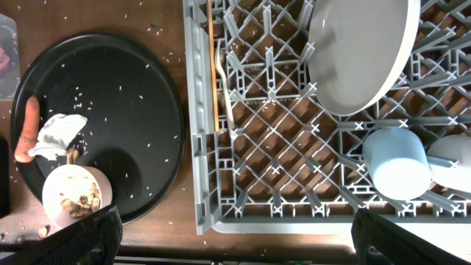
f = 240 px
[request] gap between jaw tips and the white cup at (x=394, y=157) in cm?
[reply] 27.2 centimeters
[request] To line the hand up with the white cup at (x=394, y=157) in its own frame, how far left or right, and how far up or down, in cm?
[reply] 19.3 centimeters to the right, 7.5 centimeters down
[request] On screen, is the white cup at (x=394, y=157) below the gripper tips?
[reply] no
